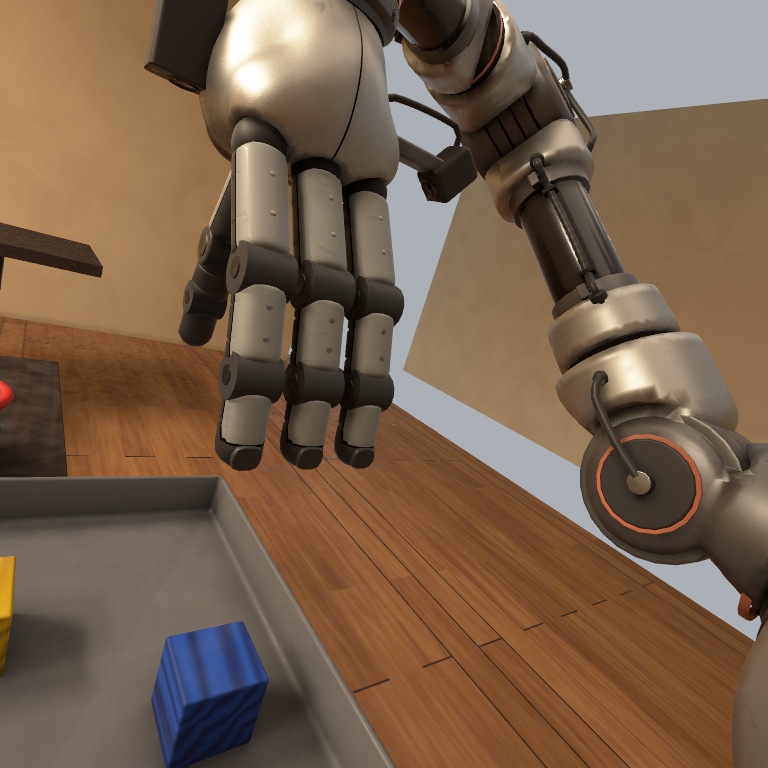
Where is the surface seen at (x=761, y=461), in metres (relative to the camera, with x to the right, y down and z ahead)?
(0.224, 0.046, 0.277)

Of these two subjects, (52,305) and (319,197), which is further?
(52,305)

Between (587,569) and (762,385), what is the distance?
6.985 feet

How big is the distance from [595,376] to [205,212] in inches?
163.91

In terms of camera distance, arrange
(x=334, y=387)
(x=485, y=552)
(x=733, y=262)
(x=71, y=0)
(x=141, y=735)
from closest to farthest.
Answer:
(x=334, y=387) < (x=141, y=735) < (x=485, y=552) < (x=71, y=0) < (x=733, y=262)

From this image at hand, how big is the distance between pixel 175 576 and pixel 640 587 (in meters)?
2.60

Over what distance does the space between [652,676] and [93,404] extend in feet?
9.20

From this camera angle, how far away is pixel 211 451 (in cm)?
235.6

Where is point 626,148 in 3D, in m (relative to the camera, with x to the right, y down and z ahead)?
(2.239, -2.175, 4.299)

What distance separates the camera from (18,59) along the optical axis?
2.98 meters

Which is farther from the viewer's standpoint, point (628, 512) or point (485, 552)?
point (485, 552)

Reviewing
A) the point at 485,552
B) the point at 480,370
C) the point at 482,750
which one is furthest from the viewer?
the point at 480,370

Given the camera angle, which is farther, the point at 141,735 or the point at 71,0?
the point at 71,0

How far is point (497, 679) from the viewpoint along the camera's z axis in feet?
4.81

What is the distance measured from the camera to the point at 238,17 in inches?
6.43

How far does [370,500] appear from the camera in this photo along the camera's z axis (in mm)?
2376

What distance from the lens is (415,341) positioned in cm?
628.3

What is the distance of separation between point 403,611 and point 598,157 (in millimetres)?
4606

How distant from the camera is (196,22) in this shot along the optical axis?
16.1cm

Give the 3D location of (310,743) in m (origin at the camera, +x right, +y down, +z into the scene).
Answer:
(-0.050, 0.244, 0.316)

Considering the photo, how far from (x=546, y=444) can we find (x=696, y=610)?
2.34 meters

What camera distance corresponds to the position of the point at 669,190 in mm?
3963

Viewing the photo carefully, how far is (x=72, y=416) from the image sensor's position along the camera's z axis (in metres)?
2.26
